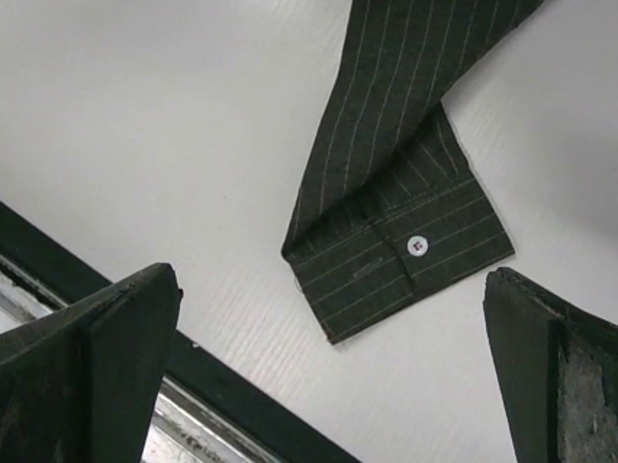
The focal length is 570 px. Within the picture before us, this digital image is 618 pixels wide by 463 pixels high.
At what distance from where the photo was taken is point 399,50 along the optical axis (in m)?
0.317

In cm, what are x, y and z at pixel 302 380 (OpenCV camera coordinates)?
(-0.3, 8.7, 33.8)

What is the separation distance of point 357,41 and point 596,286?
190mm

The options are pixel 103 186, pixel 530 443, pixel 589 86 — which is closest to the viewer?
pixel 530 443

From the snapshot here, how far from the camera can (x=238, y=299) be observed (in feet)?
1.151

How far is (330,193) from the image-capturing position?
0.307 meters

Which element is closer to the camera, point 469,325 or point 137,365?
point 137,365

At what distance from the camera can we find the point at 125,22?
38.2cm

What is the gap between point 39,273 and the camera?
0.390 m

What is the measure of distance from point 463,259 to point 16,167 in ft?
0.986

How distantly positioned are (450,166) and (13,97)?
0.299 m

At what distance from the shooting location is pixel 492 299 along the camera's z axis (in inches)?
5.61

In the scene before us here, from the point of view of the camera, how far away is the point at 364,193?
328mm

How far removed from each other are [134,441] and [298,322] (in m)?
0.219

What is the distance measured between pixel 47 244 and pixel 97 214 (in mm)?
43

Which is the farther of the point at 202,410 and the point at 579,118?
the point at 202,410

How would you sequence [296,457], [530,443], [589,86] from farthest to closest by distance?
1. [296,457]
2. [589,86]
3. [530,443]

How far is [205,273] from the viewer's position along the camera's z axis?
0.357m

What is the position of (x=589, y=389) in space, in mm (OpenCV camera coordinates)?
(44, 25, 87)

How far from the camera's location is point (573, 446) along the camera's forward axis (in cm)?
9.3

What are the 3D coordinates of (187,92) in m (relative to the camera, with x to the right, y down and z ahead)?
(-0.077, -0.089, 0.367)

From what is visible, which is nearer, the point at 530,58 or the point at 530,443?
the point at 530,443

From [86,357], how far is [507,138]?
0.897 ft
